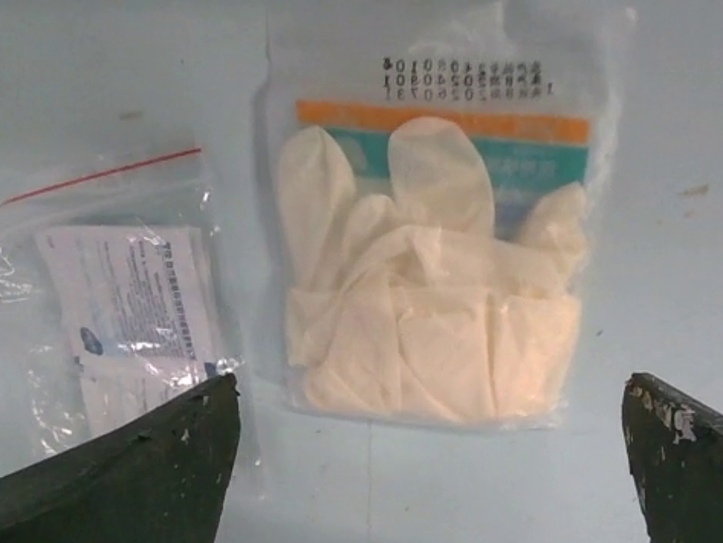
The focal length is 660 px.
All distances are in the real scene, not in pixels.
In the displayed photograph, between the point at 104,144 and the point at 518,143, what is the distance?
4.82 inches

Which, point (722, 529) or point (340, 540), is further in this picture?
point (340, 540)

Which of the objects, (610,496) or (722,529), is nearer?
(722,529)

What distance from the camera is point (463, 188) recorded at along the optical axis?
0.619ft

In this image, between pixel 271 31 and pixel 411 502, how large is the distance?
0.164 meters

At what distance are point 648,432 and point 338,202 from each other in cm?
11.0

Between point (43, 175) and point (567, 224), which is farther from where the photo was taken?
point (43, 175)

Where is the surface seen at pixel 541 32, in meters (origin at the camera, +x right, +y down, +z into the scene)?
(0.047, -0.062, 0.171)

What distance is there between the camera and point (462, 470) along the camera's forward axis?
0.749ft

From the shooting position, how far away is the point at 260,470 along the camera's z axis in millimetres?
245

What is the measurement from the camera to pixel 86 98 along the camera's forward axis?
0.203 m

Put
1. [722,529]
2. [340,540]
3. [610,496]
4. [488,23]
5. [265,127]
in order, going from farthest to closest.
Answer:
[340,540]
[610,496]
[265,127]
[488,23]
[722,529]

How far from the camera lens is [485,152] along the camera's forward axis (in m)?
0.182

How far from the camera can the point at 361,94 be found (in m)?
0.186

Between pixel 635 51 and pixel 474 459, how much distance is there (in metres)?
0.140

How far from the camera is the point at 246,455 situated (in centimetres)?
24.3

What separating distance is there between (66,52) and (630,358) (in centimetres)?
19.0

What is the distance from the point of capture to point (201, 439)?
12.6 centimetres

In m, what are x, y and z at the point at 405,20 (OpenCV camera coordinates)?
(0.012, -0.066, 0.177)

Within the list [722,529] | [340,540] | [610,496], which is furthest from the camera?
[340,540]

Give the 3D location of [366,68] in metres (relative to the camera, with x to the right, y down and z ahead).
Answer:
(0.002, -0.055, 0.183)

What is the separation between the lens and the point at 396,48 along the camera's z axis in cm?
18.0

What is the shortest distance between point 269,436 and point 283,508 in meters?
0.033
